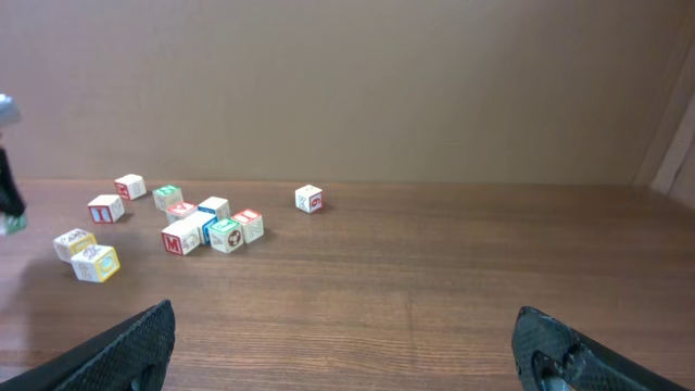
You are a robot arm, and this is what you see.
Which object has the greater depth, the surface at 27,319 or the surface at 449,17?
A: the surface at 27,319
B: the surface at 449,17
B: the surface at 449,17
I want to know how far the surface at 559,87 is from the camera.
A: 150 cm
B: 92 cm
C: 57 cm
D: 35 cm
C: 57 cm
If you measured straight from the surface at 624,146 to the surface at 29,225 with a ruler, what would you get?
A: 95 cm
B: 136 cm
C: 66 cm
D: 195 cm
A: 95 cm
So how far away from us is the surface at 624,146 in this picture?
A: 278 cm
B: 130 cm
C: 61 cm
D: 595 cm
C: 61 cm
